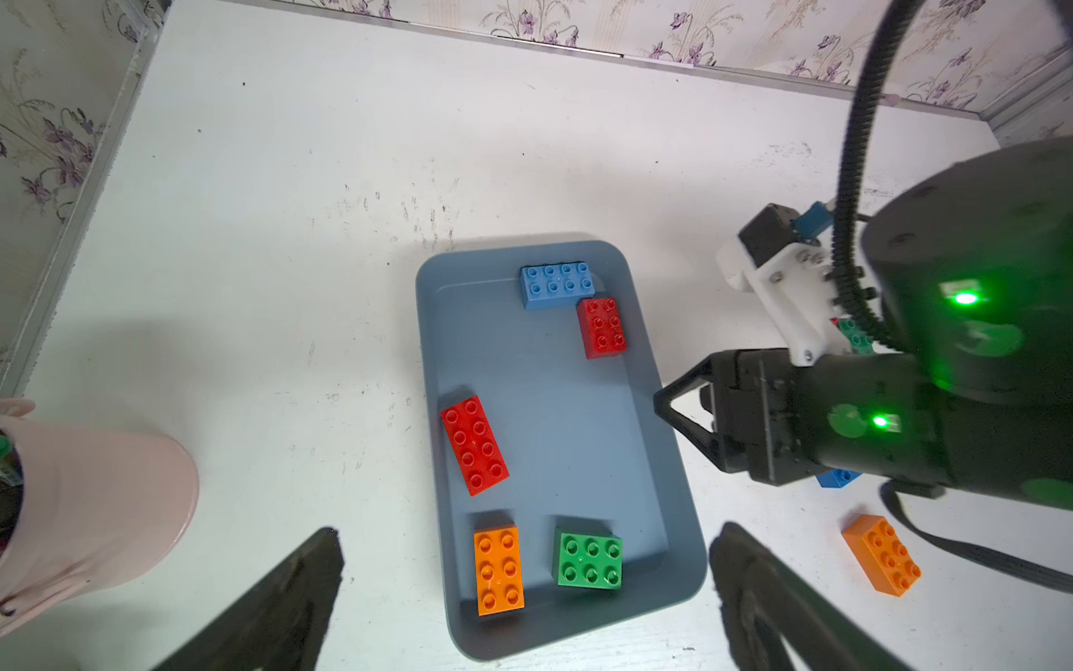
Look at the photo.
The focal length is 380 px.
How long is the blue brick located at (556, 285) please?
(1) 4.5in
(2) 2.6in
2
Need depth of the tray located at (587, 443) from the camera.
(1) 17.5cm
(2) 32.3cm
2
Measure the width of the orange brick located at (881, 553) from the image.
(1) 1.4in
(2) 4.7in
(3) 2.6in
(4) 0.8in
1
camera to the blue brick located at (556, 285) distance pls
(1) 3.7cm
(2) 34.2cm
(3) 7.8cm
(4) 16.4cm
2
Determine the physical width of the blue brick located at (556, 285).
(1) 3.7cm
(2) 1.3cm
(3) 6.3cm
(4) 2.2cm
1
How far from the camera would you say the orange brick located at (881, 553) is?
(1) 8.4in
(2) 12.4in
2
